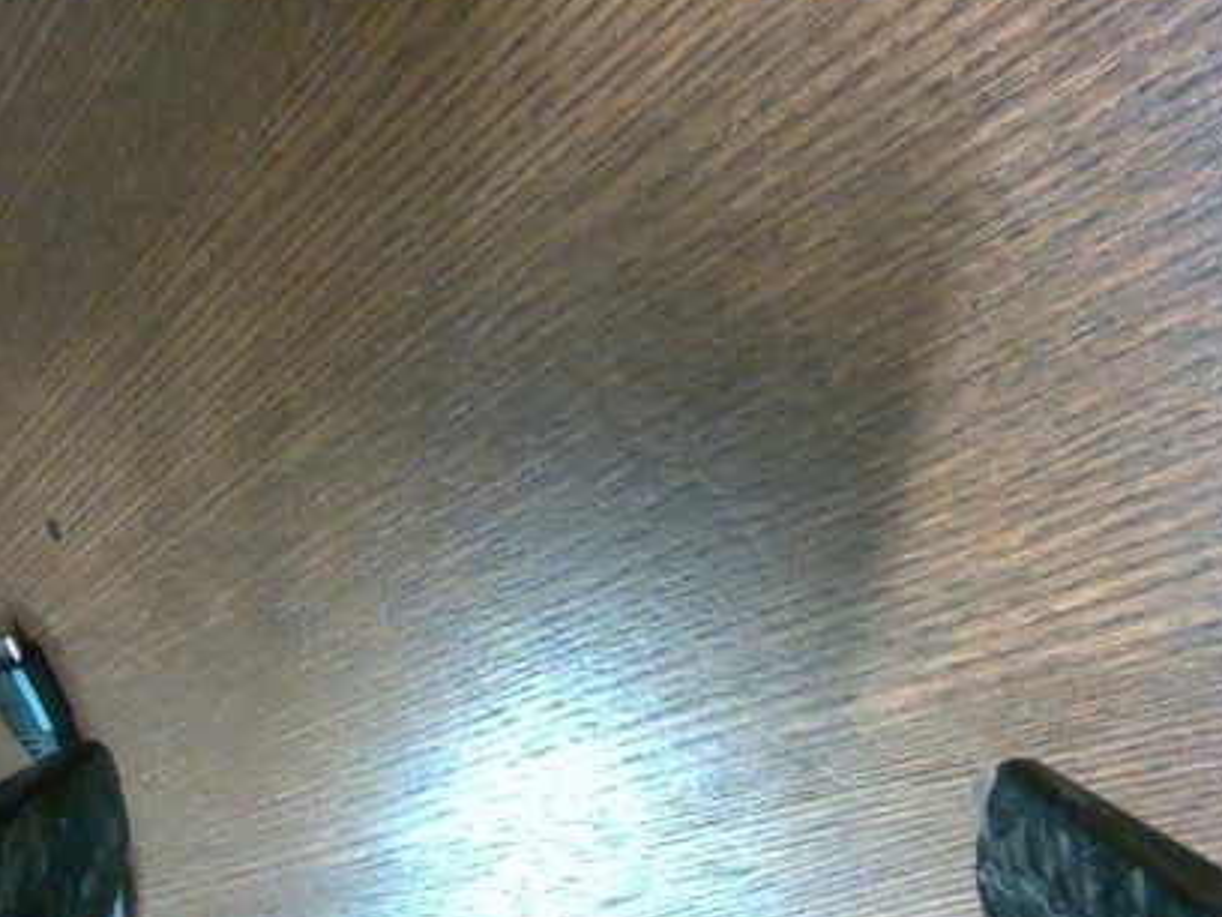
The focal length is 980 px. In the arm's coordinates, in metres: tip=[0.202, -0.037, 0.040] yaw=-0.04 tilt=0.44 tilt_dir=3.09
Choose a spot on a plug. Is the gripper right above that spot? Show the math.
Plug: pixel (19, 681)
Where the gripper would land: (718, 551)
Offset right in the image: about -0.164 m
Offset up in the image: about -0.077 m
Image right, in the arm's axes = (cos(yaw), sin(yaw)) = (cos(-0.04), sin(-0.04)) = (0.999, -0.040)
Image up, in the arm's axes = (-sin(yaw), cos(yaw)) = (0.040, 0.999)
Move = offset right * image right + offset up * image up = -0.164 * (0.999, -0.040) + (-0.077) * (0.040, 0.999) = (-0.167, -0.070) m
New position = tip + move = (0.202, -0.037) + (-0.167, -0.070) = (0.035, -0.107) m
Length of the move = sqrt((-0.167)^2 + (-0.070)^2) = 0.181 m
Lined up (within 0.02 m)? 0.181 >= 0.02, so no
